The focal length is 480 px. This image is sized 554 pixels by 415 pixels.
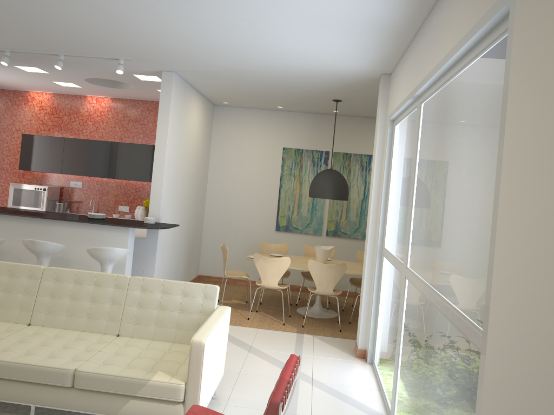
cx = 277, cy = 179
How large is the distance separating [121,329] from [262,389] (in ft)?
4.41

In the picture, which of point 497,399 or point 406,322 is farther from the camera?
point 406,322

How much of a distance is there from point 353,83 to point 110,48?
292 cm

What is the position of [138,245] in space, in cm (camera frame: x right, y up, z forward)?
(-180, -86, 624)

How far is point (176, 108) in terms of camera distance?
6.49 meters

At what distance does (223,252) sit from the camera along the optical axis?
6948mm

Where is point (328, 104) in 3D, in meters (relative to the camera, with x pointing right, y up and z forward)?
(0.81, 1.19, 7.62)

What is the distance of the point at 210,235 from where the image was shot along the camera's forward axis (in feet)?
28.4

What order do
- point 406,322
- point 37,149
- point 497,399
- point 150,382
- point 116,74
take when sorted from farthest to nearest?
1. point 37,149
2. point 116,74
3. point 406,322
4. point 150,382
5. point 497,399

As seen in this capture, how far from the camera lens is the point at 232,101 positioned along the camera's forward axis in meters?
8.15

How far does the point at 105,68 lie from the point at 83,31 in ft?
5.47

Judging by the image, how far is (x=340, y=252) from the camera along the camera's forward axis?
847 cm

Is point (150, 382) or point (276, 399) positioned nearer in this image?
point (276, 399)

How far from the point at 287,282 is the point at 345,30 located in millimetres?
5453

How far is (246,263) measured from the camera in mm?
8607

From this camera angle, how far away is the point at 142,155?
8.46 m

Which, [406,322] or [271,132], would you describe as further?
[271,132]

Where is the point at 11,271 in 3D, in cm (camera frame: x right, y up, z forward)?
(-234, -81, 422)

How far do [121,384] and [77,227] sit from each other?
2865 mm

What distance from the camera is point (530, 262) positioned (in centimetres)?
154

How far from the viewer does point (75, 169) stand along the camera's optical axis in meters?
8.55

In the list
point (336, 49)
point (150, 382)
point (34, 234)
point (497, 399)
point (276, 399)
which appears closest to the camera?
point (497, 399)

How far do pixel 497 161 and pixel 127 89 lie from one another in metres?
7.08
